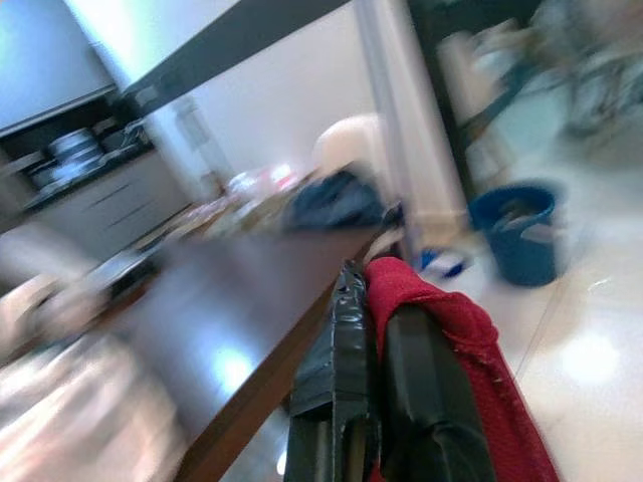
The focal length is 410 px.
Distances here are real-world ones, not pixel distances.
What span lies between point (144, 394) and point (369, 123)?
75.4 cm

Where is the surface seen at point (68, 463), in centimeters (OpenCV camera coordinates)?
(-19.5, 17.1, 31.3)

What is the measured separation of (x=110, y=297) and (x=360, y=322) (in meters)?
0.86

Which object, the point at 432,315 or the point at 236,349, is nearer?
the point at 432,315

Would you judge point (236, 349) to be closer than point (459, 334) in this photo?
No

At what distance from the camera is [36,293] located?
0.89 metres

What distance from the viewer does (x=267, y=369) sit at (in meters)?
0.46

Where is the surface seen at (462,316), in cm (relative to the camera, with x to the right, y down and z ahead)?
(2.5, 1.4, 7.3)

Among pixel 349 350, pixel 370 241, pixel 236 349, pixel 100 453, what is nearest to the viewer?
pixel 349 350

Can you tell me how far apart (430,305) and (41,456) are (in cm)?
35.9

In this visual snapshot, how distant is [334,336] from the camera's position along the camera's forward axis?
2.77 inches

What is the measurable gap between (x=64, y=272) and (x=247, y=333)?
498 mm

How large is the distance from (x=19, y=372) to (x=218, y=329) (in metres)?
0.22

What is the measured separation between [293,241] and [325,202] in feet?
0.55

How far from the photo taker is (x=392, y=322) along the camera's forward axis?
7.3 centimetres

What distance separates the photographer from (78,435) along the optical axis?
12.83 inches

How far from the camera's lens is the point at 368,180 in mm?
934

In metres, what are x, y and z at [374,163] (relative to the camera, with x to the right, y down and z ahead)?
(0.115, -0.175, 0.949)

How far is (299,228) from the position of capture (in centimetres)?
86.8

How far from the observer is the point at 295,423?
71mm

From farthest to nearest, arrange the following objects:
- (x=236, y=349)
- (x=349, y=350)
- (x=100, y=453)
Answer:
1. (x=236, y=349)
2. (x=100, y=453)
3. (x=349, y=350)

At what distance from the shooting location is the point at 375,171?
0.95 meters

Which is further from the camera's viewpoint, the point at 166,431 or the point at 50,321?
the point at 50,321
